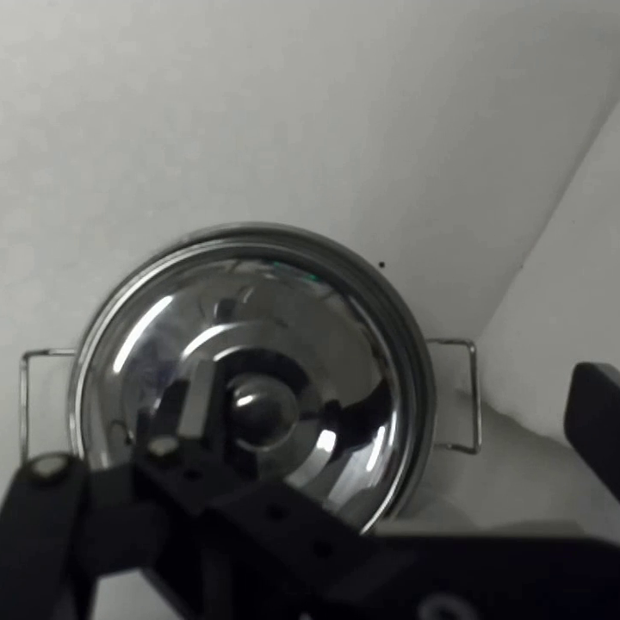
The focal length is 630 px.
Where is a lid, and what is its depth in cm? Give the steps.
Position in the image: (257, 298)
Edges: (92, 323), (433, 403)
Size in pixels = sqrt((433 - 92)^2 + (403 - 323)^2) = 350 px
Actual size ≈ 10.2 cm
Depth = focal length * actual size / size in pixels = 630 * 10.2 / 350 = 18.4 cm
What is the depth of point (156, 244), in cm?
20.7
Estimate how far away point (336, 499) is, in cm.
18.3
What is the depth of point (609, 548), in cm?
9.5
